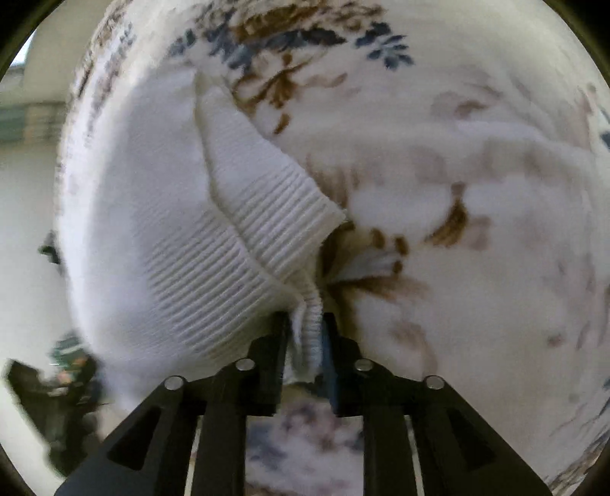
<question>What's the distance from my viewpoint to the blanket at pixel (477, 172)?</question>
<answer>The depth of the blanket at pixel (477, 172) is 0.082 meters.</answer>
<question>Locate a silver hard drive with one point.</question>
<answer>I can't tell, because I don't see any silver hard drive.</answer>
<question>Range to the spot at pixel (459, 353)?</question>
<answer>In this image, the depth of the spot at pixel (459, 353) is roughly 0.099 meters.</answer>
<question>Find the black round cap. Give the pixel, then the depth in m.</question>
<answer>This photo doesn't show any black round cap.</answer>
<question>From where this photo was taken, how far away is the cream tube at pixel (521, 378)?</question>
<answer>I don't see the cream tube anywhere in the frame.</answer>
